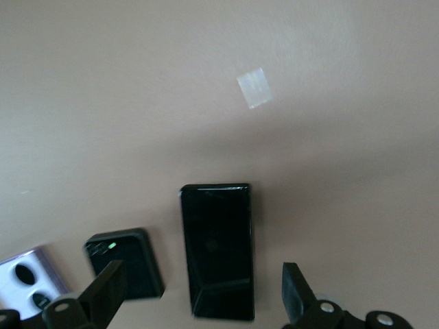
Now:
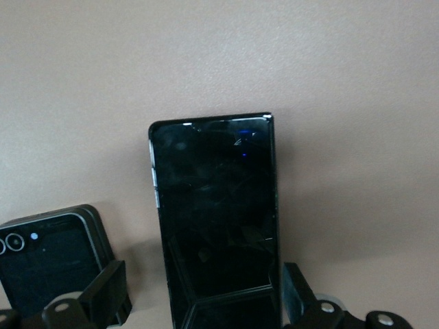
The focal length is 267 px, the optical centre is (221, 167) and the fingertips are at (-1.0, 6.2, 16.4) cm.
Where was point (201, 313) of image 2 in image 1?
[206, 297]
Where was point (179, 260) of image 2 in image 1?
[195, 261]
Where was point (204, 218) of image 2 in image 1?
[209, 240]
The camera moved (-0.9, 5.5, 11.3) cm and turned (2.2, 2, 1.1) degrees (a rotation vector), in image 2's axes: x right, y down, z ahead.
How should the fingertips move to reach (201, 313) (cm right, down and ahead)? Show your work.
Same point in image 1: (206, 297)
Lens distortion: small
Corrected for the turn = (206, 297) rotated by (-2.2, -2, -1.1) degrees = (199, 311)
Shift in x = 199 - 201 = -2 px, too small to triangulate
Estimated depth: about 16.4 cm
Right of the camera: about -1.3 cm
Down from the camera: about 9.1 cm
Offset = (right, down, depth) - fingertips = (-1.3, 9.1, 16.4) - (-1.0, 6.2, 16.4) = (-0.3, 2.9, 0.0) cm
Is that point where the fingertips would close? no
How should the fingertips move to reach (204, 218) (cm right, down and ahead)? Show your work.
Same point in image 1: (209, 240)
Lens distortion: small
Corrected for the turn = (209, 240) rotated by (-2.2, -2, -1.1) degrees = (201, 252)
Shift in y = 252 - 218 = 34 px
Pixels from centre = 252 - 167 = 85 px
Depth = (focal length * move down - pixels from centre * move ahead) / shift = (267 * 5.5 - 85 * 11.3) / 34 = (1468.5 - 960.5) / 34 = 508 / 34 = 14.9 cm
Right of the camera = (x - centre x) * depth / focal length = (204 - 221) * 14.9 / 267 = -0.9 cm
Down from the camera = (y - centre y) * depth / focal length = (218 - 167) * 14.9 / 267 = 2.8 cm
Offset = (right, down, depth) - fingertips = (-0.9, 2.8, 14.9) - (-1.0, 6.2, 16.4) = (0.1, -3.4, -1.5) cm
Is that point where the fingertips would close? no
